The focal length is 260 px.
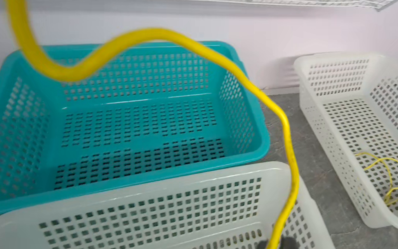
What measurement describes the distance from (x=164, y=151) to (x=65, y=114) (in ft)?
0.614

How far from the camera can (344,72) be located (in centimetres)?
52.9

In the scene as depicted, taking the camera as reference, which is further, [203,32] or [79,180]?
[203,32]

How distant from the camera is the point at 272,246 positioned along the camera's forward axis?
79mm

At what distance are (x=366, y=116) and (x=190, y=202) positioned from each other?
442 millimetres

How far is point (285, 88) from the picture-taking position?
61.8cm

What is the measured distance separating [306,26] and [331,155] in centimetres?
26.0

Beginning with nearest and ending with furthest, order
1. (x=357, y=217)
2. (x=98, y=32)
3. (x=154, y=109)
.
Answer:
(x=357, y=217) < (x=98, y=32) < (x=154, y=109)

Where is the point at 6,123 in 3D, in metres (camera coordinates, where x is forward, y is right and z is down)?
(0.428, -0.240, -0.004)

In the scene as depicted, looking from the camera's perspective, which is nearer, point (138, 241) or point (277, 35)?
point (138, 241)

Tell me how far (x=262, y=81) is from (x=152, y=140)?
0.904 ft

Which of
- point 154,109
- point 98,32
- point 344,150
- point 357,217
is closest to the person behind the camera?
point 344,150

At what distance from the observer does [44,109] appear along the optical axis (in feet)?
1.687

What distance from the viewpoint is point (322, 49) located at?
553 millimetres

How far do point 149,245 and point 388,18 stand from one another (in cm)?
63.5

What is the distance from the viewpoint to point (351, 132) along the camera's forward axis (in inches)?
19.74

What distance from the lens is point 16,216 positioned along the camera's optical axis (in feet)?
1.072

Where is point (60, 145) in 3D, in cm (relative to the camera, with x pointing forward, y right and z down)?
(50.4, -21.0, 2.9)

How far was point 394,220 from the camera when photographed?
0.295 meters

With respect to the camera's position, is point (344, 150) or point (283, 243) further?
point (344, 150)

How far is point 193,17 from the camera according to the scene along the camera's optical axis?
1.578 feet

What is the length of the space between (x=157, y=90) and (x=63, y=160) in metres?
0.183

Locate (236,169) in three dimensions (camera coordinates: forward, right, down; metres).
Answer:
(0.348, 0.052, 0.054)
